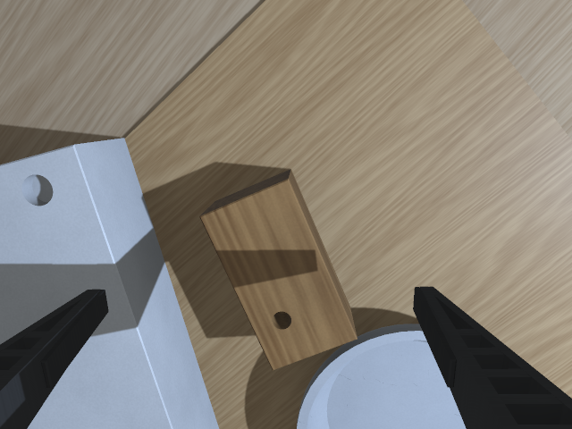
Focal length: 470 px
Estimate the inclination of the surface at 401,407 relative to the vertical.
approx. 90 degrees
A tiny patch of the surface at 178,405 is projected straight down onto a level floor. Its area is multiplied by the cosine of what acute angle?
approx. 90 degrees
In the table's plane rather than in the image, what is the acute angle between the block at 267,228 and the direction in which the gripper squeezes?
approx. 68 degrees
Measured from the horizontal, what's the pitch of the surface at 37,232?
approx. 0 degrees
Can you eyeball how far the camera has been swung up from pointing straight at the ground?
approx. 12 degrees
